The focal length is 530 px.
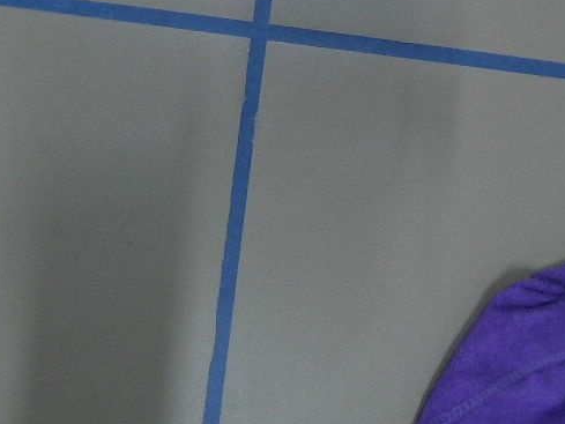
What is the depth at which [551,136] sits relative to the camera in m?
0.33

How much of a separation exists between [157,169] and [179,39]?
79mm

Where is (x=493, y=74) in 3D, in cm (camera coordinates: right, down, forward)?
(13.1, -8.5, 32.5)

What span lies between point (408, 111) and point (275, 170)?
89 mm

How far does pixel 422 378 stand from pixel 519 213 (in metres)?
0.12

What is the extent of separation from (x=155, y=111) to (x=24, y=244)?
110 mm

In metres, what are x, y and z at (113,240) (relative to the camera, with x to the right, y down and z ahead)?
(-0.101, 0.017, 0.321)

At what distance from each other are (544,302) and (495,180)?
0.08m

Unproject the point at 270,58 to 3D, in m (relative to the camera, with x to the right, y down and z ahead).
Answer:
(-0.007, -0.093, 0.319)

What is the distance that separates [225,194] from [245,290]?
5.9 centimetres

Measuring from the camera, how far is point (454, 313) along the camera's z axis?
334 millimetres

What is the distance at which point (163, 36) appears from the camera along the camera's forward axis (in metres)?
0.32

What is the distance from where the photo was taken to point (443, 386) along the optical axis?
324 mm

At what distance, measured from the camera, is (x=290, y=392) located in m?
0.33

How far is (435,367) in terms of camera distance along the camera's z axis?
1.105 ft

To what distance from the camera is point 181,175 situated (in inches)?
12.64

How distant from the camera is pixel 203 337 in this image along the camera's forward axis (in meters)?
0.33

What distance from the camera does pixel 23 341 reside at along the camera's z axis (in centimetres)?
32.2
